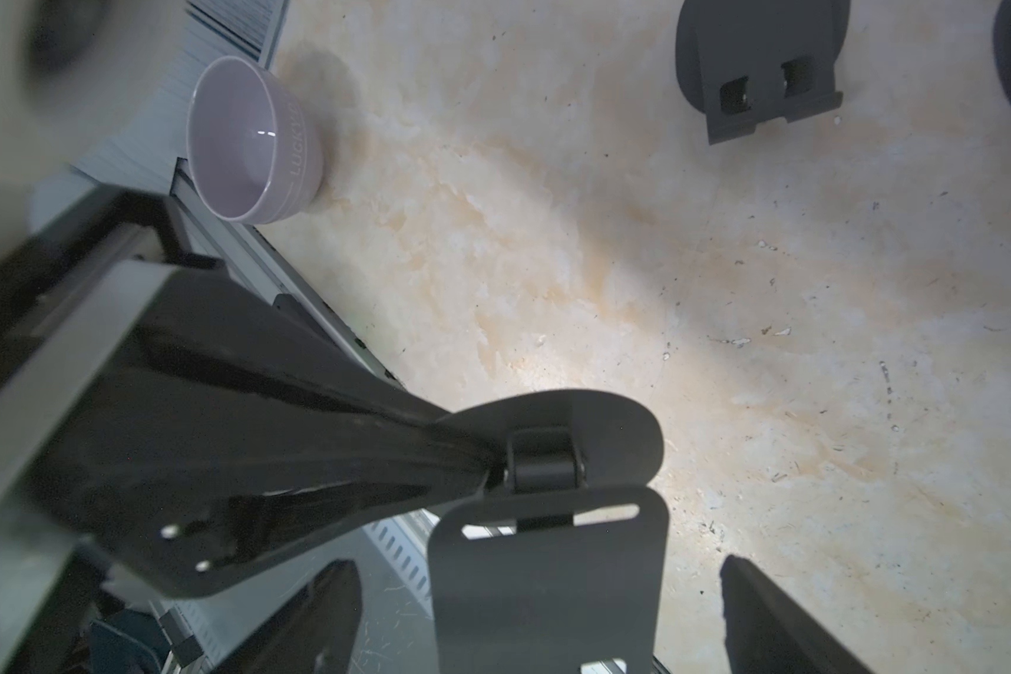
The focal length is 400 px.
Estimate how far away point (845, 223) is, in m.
0.207
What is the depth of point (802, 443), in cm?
22.6
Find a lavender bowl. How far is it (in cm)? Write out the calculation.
Position in the image: (252, 138)
Opposite edges: (186, 140), (321, 140)
Span in pixels = 321 - 186 = 135 px
Real span ≈ 11.3 cm
Distance = focal length * real span / span in pixels = 400 * 11.3 / 135 = 33.5 cm
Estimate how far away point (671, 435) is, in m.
0.257
